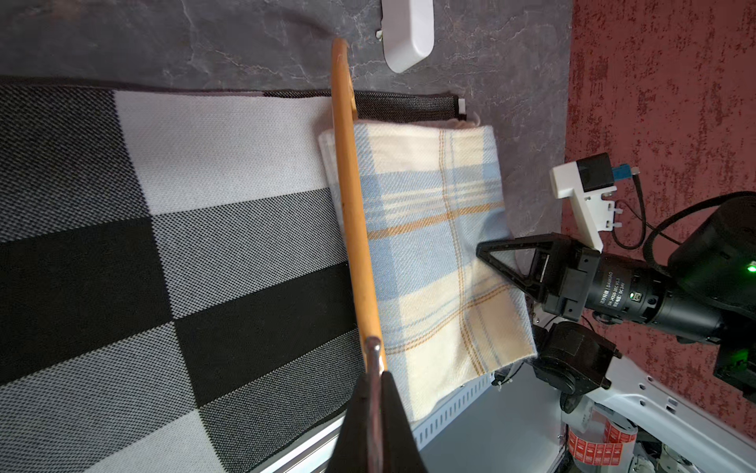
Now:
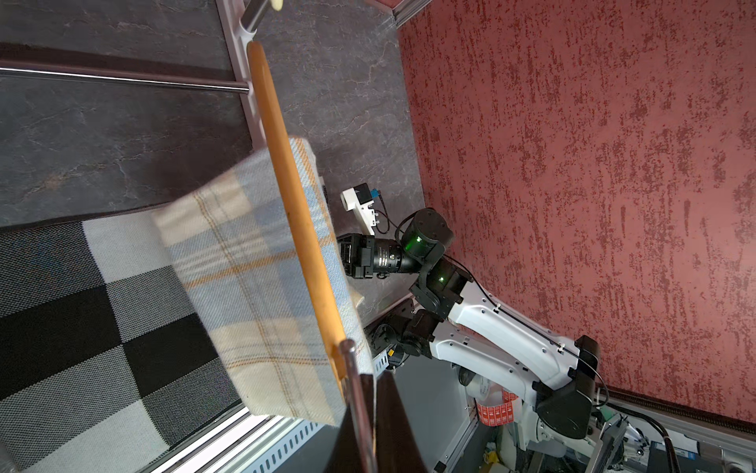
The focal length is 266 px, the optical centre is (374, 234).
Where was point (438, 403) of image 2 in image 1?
[534, 430]
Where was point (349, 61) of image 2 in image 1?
out of view
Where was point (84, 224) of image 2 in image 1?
[118, 96]
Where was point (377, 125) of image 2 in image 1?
[533, 39]
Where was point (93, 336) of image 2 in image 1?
[129, 303]
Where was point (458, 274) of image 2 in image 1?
moved
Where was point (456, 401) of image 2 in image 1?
[551, 427]
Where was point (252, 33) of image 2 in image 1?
out of view
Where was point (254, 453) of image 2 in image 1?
out of view
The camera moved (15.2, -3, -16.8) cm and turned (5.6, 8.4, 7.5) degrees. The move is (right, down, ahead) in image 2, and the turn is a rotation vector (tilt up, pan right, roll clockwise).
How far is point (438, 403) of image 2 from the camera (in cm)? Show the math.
Same point in image 1: (534, 430)
Lens distortion: small, but non-square pixels can throw off triangulation
Depth by eye: about 80.8 cm
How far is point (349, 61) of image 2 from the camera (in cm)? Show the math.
Same point in image 1: out of view, so can't triangulate
Depth by eye: about 62.1 cm
